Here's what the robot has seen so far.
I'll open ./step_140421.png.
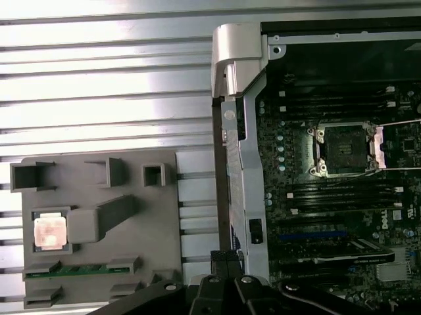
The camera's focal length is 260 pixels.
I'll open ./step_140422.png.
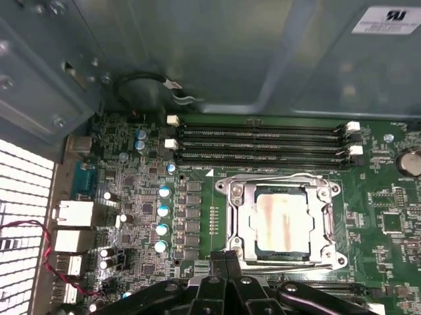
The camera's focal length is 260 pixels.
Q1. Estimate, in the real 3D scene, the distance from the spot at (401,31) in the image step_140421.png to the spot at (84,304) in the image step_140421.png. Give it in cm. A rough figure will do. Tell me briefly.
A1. 48 cm

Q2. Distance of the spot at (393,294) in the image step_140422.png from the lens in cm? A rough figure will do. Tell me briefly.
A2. 20 cm or so.

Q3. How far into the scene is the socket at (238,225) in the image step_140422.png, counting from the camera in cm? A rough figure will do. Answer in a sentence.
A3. It's 20 cm away.

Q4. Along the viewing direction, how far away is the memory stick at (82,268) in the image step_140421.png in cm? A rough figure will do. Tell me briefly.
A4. Estimated at 35 cm.

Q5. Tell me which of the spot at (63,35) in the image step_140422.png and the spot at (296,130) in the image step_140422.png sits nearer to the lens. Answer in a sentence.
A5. The spot at (63,35) in the image step_140422.png is closer to the camera.

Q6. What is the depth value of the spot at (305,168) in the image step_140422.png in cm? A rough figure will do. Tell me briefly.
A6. Around 22 cm.

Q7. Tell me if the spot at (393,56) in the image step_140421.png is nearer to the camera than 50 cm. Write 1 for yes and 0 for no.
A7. 1

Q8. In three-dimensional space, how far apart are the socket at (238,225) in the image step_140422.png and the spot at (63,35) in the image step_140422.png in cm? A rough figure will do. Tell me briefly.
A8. Best guess: 16 cm.

